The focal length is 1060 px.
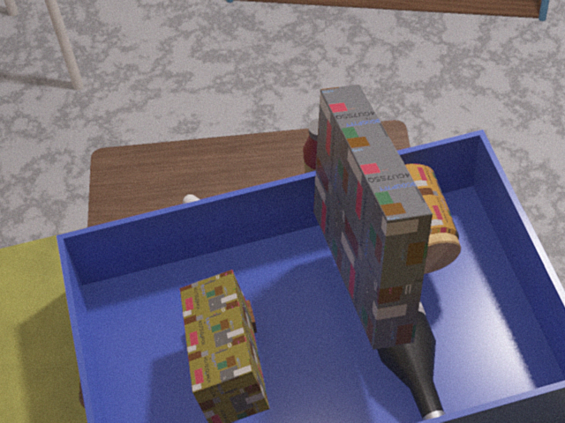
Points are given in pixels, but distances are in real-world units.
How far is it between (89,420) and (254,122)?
64.34 inches

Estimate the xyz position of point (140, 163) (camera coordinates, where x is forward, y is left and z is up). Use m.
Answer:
(1.623, 0.217, 0.074)

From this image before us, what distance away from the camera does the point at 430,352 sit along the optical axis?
1.33 m

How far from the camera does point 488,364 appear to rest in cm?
138.0

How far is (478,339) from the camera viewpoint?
1.40 m

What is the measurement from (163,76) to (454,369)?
1.74 metres

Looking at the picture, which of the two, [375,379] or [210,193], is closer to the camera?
[375,379]

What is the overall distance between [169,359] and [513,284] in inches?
18.97

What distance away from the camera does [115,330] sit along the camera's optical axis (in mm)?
1450

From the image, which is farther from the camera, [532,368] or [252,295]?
[252,295]

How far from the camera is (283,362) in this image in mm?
1403

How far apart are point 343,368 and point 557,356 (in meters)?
0.28

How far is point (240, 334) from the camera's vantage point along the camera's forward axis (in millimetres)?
1263

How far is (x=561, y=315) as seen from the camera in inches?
51.61

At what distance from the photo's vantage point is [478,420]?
48.67 inches

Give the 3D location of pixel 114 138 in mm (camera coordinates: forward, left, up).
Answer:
(2795, 443, 192)

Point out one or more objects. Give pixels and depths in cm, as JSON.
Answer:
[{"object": "box", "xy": [222, 350], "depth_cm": 125.1}]
